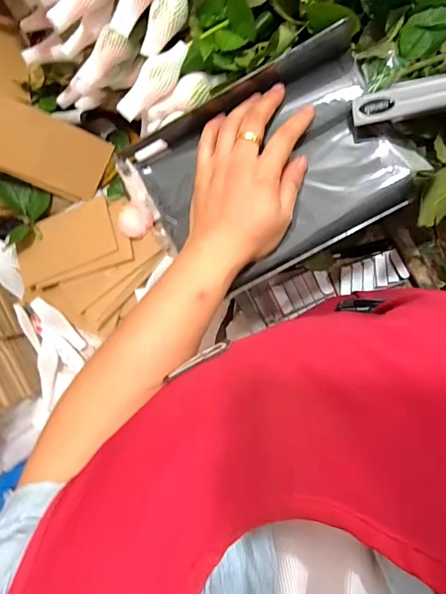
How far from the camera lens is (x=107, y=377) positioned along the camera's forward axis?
307 mm

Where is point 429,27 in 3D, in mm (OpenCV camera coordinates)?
(175, -230, 326)

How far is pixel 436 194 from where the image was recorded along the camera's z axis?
0.31m

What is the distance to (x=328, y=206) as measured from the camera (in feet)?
1.18

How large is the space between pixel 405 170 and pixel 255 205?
129 millimetres

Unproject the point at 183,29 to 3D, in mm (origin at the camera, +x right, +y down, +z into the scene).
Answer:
(-36, -252, 370)

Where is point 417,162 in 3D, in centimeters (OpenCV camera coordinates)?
(15.8, -10.9, 31.8)

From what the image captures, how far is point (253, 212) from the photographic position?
0.32 meters

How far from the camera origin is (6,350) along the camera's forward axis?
54.6cm

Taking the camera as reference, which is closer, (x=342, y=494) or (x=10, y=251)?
(x=342, y=494)

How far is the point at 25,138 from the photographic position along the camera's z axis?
0.50 meters

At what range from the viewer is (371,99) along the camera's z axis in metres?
0.30

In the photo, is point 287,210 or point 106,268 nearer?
point 287,210

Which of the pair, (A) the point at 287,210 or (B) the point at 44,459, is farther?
(A) the point at 287,210

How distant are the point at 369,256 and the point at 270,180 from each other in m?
0.24

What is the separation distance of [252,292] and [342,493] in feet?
1.31

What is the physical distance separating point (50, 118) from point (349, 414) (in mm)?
513

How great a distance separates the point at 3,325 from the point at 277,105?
446 millimetres

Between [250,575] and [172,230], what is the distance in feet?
0.97

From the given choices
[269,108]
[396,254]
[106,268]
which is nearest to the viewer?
[269,108]

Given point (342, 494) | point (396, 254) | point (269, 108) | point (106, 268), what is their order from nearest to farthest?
point (342, 494) < point (269, 108) < point (396, 254) < point (106, 268)

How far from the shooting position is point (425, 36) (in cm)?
33.2

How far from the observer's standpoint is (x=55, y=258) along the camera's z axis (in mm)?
550
